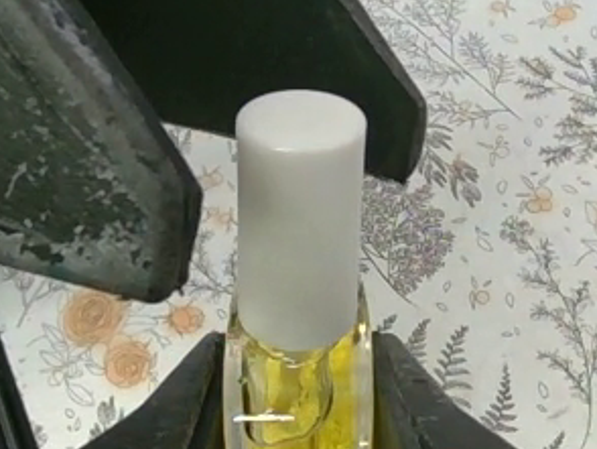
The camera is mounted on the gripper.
**Question:** Discarding the one that sits lower in the picture, which of the bottle near (x=299, y=358) or the white cap near (x=299, y=124) is kept?
**Answer:** the white cap

**Question:** Trimming the image from the bottom edge upward, which of the bottle near (x=299, y=358) or the white cap near (x=299, y=124) stays visible longer?
**Answer:** the white cap

